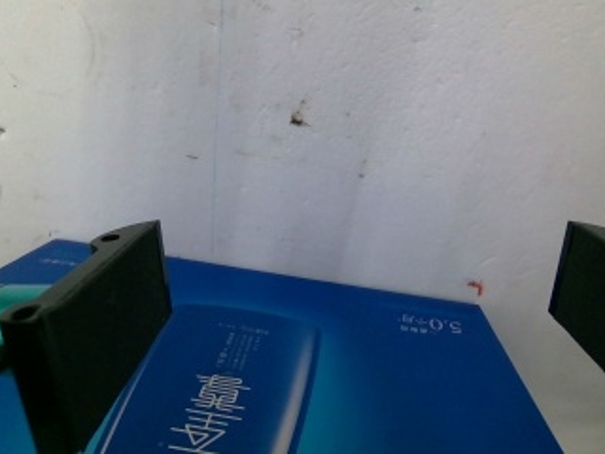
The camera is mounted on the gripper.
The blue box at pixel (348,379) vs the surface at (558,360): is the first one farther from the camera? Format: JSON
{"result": false}
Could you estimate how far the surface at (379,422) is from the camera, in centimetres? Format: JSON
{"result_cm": 14}
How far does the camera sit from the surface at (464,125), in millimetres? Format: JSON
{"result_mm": 199}
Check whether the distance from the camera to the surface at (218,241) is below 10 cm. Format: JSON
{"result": false}
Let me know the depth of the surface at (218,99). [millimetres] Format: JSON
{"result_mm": 204}
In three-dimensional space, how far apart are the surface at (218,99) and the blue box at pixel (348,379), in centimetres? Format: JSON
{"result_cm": 14}
